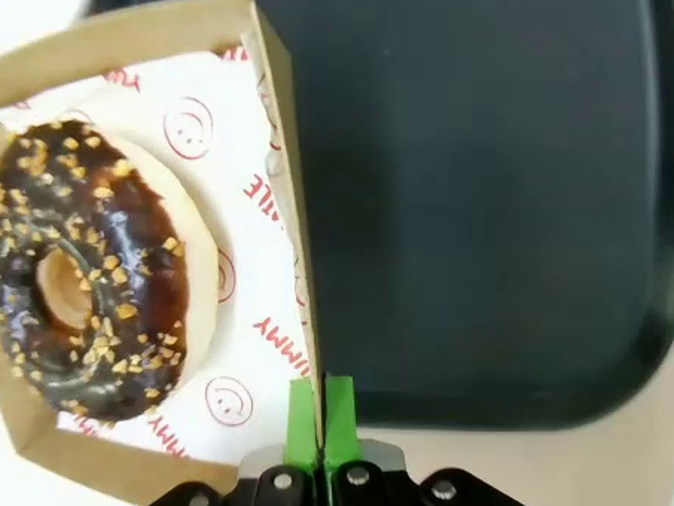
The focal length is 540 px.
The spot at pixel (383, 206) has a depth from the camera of twenty-four centimetres.
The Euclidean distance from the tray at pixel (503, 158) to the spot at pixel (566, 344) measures nine centimetres.
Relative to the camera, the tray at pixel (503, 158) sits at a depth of twenty-two centimetres.
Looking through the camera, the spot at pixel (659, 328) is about twenty-two centimetres away.
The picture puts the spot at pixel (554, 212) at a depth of twenty-two centimetres.
